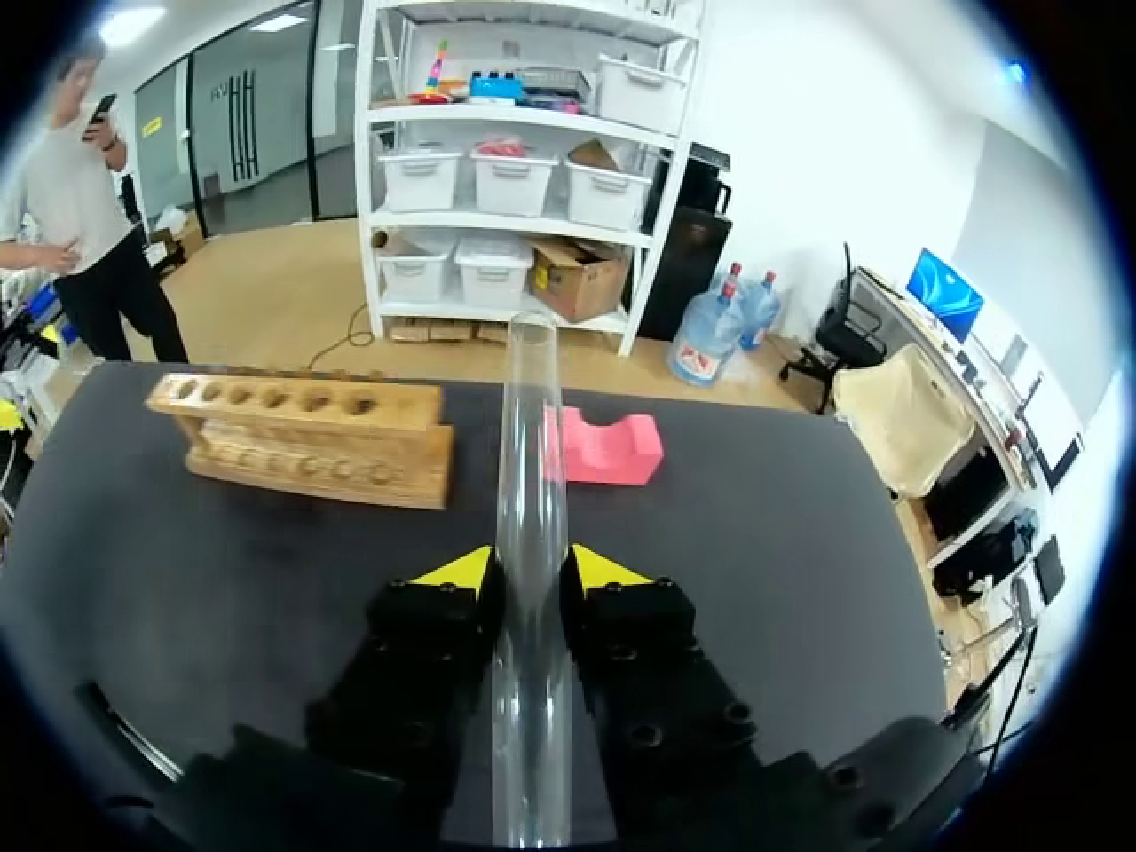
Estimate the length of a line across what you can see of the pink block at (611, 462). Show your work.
Actual span ≈ 4.9 cm
Edge pixels: (610, 485), (613, 423)
Span in pixels = sqrt((613 - 610)^2 + (485 - 423)^2) = 62 px
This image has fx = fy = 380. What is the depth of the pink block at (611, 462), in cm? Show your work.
Distance = focal length * actual span / span in pixels = 380 * 4.9 / 62 = 30.0 cm
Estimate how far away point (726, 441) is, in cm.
34.2
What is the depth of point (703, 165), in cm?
134.7
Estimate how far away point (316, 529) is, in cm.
21.9
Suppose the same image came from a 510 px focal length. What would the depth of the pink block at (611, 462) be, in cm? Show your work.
Distance = focal length * actual span / span in pixels = 510 * 4.9 / 62 = 40.3 cm
